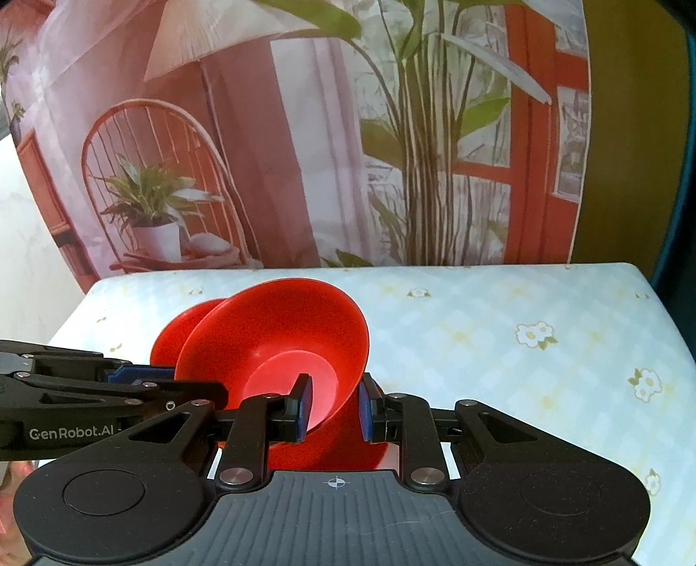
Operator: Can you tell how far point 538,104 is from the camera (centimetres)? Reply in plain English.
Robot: Point 538,104 sits 27.5cm from the camera.
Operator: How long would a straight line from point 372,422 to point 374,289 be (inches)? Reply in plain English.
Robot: The direct distance between point 372,422 and point 374,289 works out to 12.0in.
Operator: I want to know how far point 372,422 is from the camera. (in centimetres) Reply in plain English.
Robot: The distance between the lens and point 372,422 is 9.2cm.
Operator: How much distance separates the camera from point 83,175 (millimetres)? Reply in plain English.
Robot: Seen from the camera, point 83,175 lies at a depth of 515mm.
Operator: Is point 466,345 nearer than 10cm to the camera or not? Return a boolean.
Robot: false
